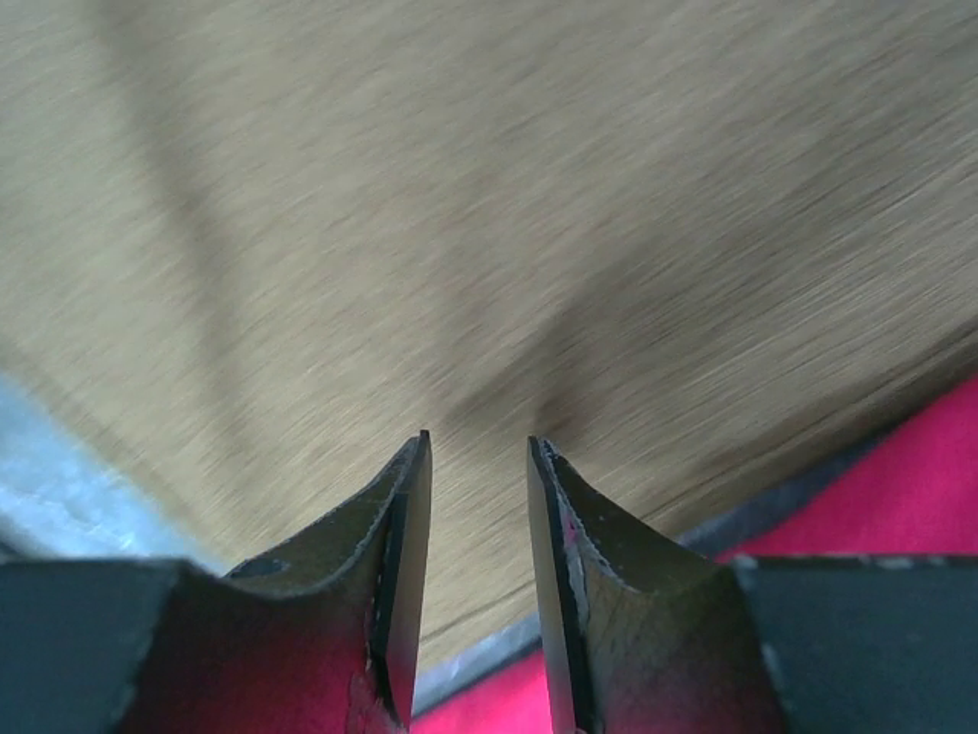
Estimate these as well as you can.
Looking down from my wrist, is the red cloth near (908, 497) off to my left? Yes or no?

No.

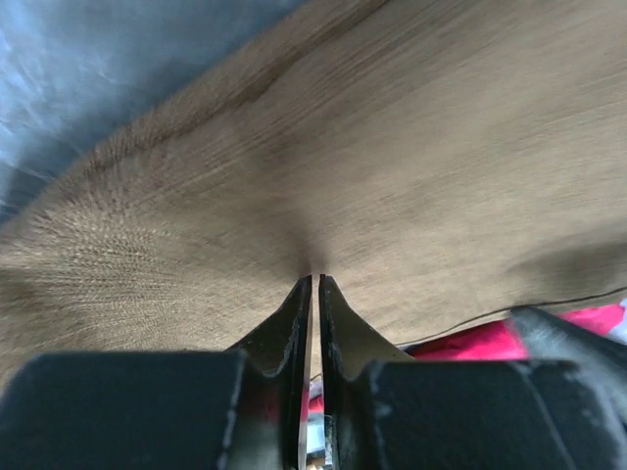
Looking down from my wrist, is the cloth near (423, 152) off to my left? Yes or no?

No.

